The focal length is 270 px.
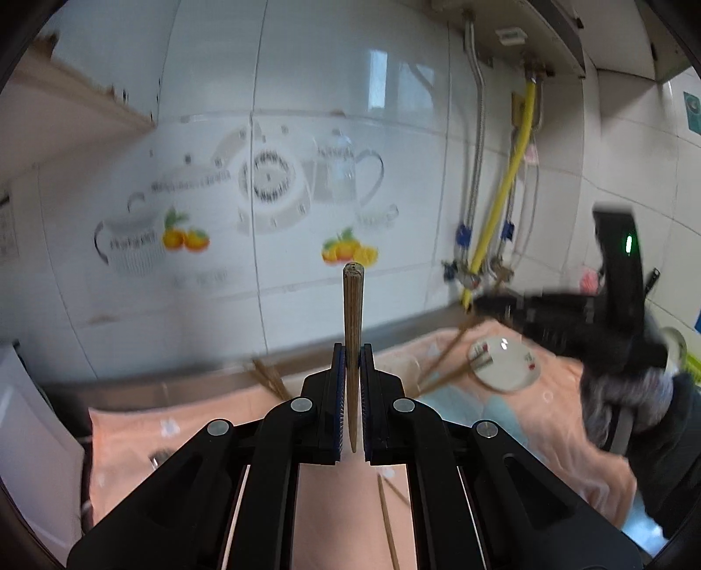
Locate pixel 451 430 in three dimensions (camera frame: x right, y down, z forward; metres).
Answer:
(0.031, 0.046, 0.072)

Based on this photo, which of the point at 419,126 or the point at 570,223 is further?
the point at 570,223

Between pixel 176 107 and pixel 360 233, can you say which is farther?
pixel 360 233

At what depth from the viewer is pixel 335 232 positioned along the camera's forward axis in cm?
39.6

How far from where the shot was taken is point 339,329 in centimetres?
47.6

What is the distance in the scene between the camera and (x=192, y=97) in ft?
0.736

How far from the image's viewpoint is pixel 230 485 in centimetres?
5.3

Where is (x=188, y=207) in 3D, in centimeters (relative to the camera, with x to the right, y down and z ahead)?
(-20.6, -9.5, 28.3)

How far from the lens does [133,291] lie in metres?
0.281

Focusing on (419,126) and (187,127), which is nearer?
(187,127)

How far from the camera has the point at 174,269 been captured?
0.303m

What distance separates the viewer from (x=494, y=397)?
18.69 inches

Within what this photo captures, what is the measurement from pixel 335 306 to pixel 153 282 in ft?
0.954

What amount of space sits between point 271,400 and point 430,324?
351 millimetres

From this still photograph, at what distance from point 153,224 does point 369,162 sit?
1.033ft

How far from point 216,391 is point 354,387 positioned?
353 mm

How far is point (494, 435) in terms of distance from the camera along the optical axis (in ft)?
0.201
